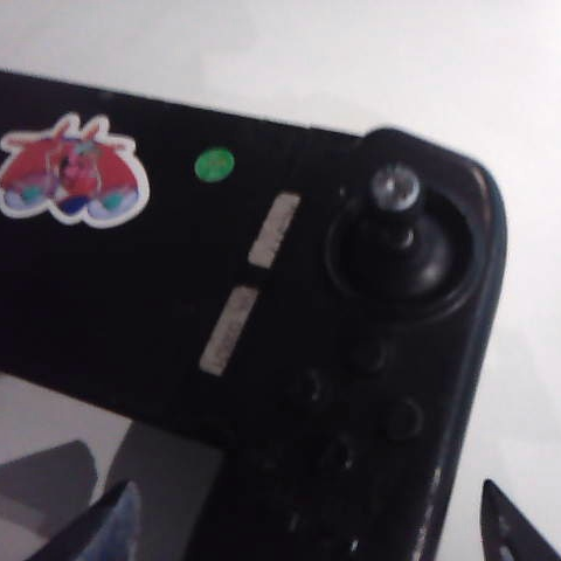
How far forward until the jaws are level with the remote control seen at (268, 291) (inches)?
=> about 1.1 in
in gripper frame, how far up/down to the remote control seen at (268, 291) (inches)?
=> up by 0.9 in
